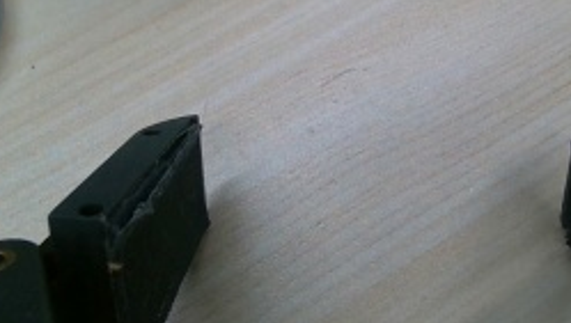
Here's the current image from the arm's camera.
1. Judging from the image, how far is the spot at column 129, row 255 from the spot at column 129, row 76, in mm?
The distance is about 69 millimeters.
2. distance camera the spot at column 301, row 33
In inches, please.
About 4.9 inches.
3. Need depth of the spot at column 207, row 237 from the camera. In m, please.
The spot at column 207, row 237 sits about 0.106 meters away.
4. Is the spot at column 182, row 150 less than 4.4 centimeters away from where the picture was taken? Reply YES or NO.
NO
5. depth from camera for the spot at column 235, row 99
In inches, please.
Its depth is about 4.7 inches.
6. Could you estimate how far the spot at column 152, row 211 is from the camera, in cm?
I'd say 7.3 centimeters.
